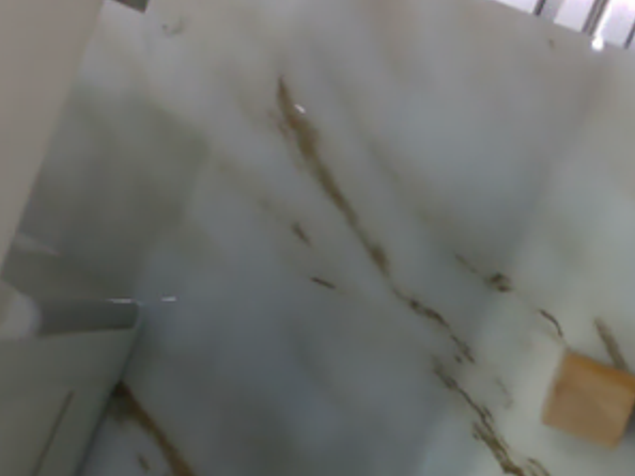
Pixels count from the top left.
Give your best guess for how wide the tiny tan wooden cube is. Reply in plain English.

In reality, the tiny tan wooden cube is 32 millimetres wide.

